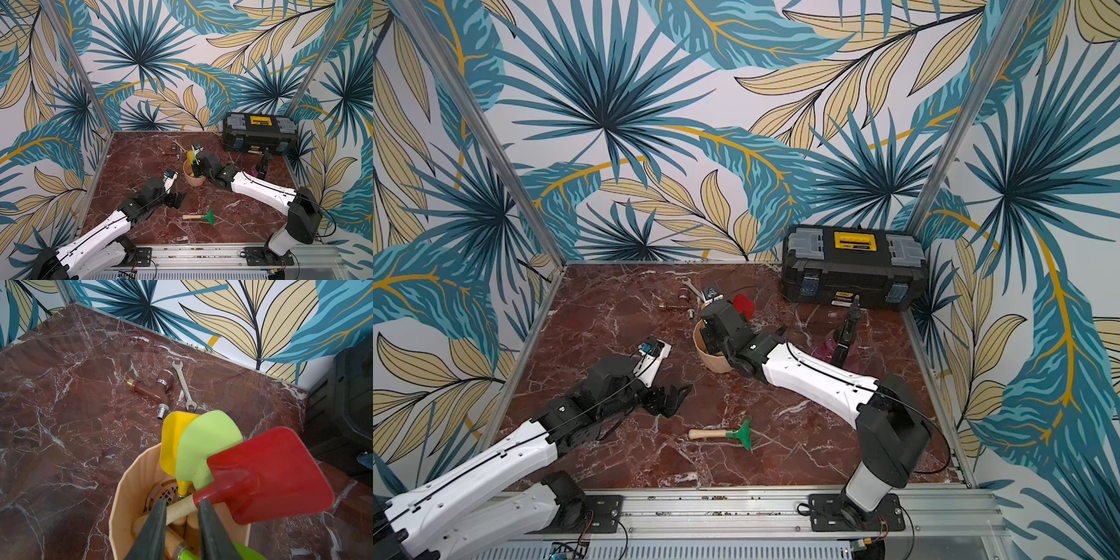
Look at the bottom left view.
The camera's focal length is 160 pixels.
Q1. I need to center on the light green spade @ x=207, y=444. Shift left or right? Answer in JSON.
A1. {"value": "right"}

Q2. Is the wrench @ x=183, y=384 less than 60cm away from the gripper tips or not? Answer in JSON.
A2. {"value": true}

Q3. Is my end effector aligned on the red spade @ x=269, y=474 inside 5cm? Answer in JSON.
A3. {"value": false}

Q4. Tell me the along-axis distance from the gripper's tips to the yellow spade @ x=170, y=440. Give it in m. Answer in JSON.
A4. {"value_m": 0.086}

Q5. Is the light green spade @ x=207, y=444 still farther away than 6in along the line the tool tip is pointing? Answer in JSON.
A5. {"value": false}

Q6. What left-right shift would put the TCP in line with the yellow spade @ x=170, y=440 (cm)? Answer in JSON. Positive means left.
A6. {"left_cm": 1.4}

